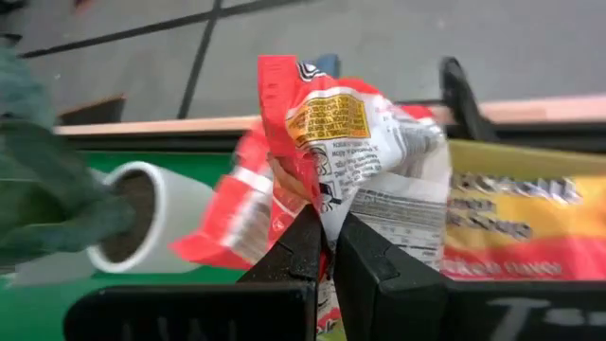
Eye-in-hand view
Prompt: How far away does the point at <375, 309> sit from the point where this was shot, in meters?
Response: The point at <375, 309> sits about 0.064 m away.

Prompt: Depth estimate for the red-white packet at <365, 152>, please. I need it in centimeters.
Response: The depth is 9.8 cm.

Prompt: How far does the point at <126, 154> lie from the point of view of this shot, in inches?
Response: 15.2 in from the camera.

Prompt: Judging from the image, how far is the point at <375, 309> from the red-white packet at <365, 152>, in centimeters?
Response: I get 4.9 cm.

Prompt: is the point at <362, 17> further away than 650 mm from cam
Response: yes

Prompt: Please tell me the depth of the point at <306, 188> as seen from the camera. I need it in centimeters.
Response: That's 9.6 cm.

